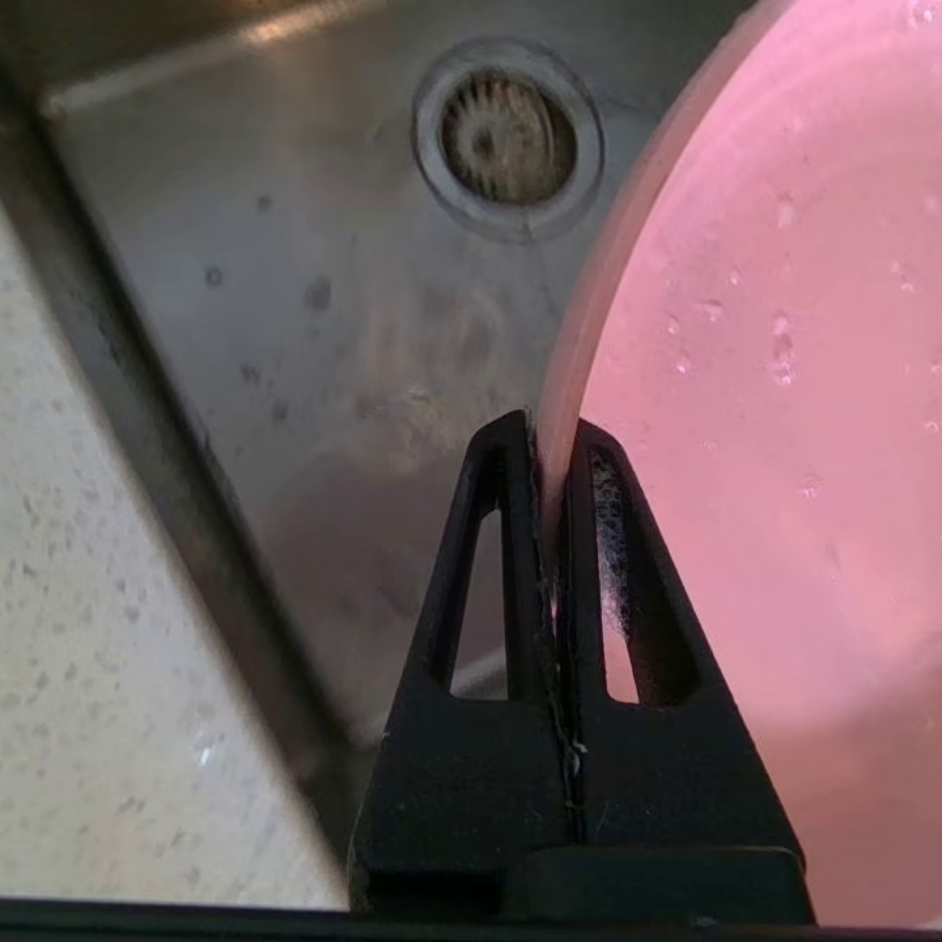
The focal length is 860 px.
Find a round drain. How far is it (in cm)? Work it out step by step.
Position in the image: (504, 113)
Edges: (414, 139), (601, 139)
Apparent span = 601 - 414 = 187 px
Real span ~ 11.2 cm
Distance = focal length * real span / apparent span = 860 * 11.2 / 187 = 51.5 cm
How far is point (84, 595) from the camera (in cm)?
21.9
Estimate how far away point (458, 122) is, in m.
0.48
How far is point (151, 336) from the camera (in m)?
0.43
